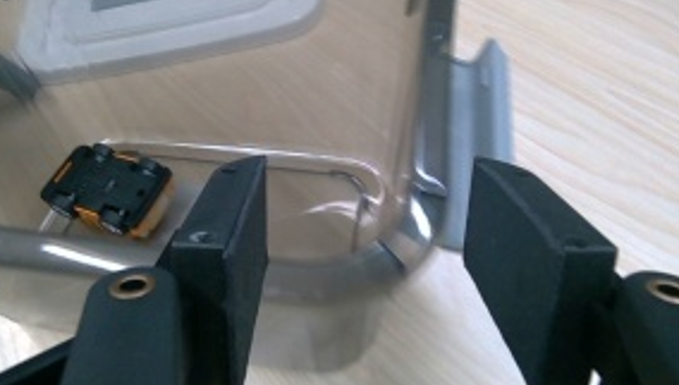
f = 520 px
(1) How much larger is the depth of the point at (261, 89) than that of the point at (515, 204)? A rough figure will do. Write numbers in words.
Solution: Two hundred millimetres.
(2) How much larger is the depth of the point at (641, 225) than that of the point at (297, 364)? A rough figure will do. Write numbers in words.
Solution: Forty-eight millimetres.
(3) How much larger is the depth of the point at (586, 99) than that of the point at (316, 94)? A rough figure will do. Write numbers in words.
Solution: Fifty-three millimetres.
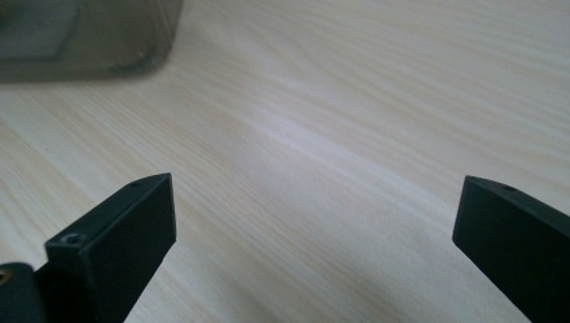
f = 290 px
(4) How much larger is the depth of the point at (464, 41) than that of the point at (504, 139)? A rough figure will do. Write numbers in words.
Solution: Forty-four millimetres.
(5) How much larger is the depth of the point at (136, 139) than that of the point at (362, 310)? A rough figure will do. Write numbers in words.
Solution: Forty-three millimetres.
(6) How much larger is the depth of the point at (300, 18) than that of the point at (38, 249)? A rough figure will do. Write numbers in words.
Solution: Eighty-seven millimetres.
